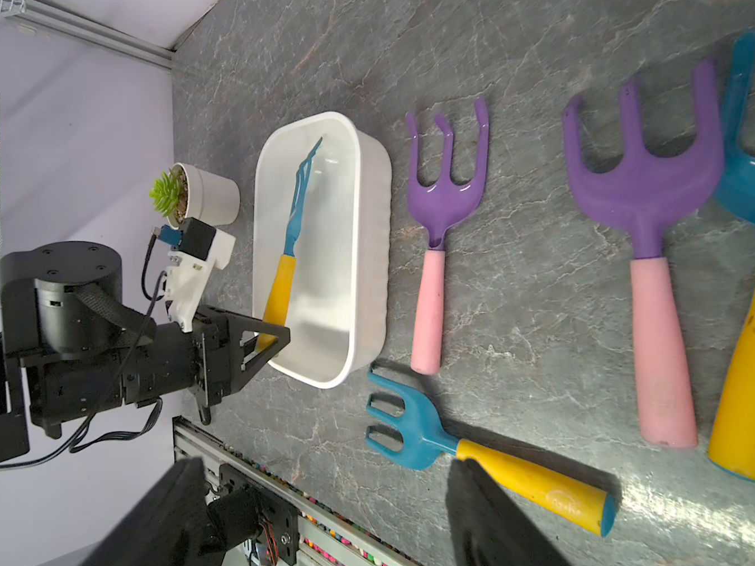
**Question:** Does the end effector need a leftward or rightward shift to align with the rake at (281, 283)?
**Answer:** Left.

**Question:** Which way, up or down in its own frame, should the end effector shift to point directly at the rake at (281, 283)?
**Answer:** Down.

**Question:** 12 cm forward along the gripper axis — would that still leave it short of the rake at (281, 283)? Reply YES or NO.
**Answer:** YES.

